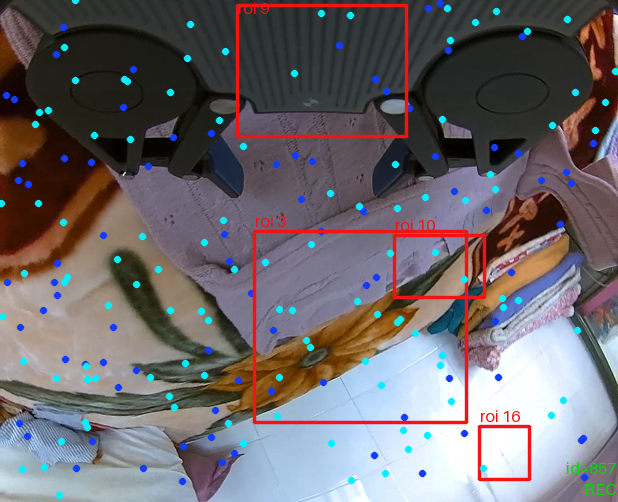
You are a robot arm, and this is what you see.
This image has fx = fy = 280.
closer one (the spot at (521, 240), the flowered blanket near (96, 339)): The flowered blanket near (96, 339)
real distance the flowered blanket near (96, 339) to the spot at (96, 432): 47.2 centimetres
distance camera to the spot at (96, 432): 43.5 centimetres
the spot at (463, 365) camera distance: 80.7 centimetres
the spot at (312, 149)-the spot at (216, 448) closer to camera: The spot at (312, 149)
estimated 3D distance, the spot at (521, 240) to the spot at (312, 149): 74.6 centimetres
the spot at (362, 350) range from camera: 67.9 centimetres
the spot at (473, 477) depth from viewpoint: 59.4 centimetres
